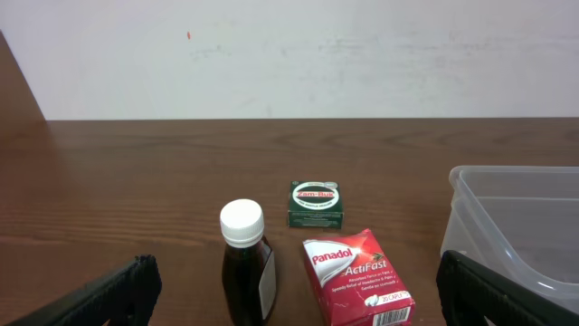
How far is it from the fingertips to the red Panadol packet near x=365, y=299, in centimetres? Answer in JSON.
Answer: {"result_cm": 16.1}
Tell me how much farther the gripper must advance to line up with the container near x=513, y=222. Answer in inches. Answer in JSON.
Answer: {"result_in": 6.1}
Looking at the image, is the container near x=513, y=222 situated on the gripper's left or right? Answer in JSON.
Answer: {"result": "right"}
